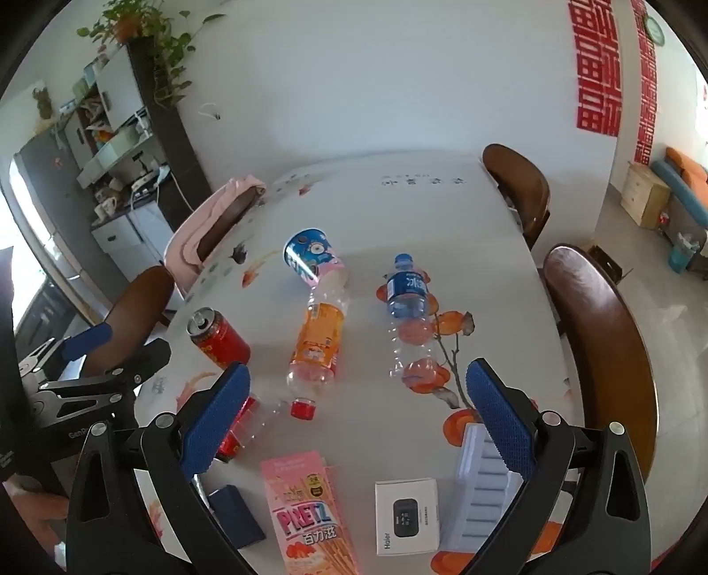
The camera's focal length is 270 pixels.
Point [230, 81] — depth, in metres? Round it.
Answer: 0.78 m
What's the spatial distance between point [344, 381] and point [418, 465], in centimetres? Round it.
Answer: 16 cm
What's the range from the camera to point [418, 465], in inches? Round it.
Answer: 11 in
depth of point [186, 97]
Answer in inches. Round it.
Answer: 32 in
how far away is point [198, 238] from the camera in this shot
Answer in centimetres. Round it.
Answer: 71 cm
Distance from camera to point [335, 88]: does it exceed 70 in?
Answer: no
